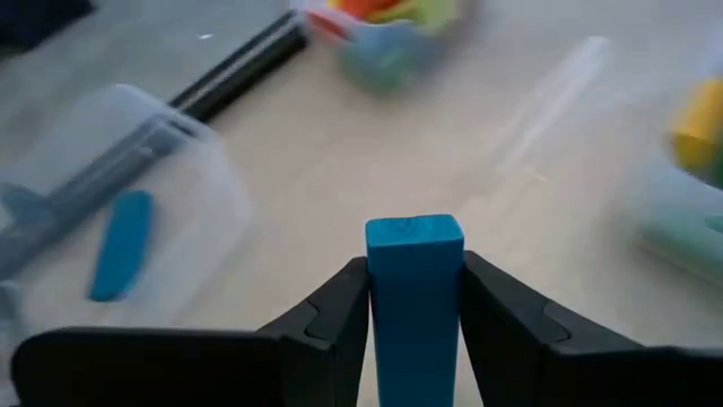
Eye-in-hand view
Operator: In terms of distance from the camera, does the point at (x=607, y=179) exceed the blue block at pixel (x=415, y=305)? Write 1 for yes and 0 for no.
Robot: 1
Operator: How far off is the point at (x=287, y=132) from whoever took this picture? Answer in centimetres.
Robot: 33 centimetres
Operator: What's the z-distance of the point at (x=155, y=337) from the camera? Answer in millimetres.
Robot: 35 millimetres
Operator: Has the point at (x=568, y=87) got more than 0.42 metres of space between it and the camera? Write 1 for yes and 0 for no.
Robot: 0
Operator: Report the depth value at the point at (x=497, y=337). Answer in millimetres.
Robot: 75 millimetres
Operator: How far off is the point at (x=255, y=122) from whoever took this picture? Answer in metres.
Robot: 0.34 metres
